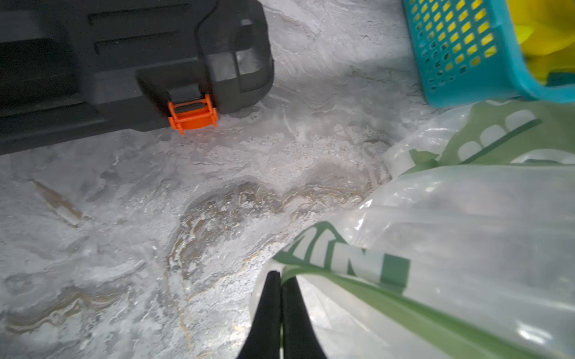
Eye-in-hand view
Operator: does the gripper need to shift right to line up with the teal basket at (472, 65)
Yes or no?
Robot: yes
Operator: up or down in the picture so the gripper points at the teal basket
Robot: up
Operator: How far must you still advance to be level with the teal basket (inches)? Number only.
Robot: 5.6
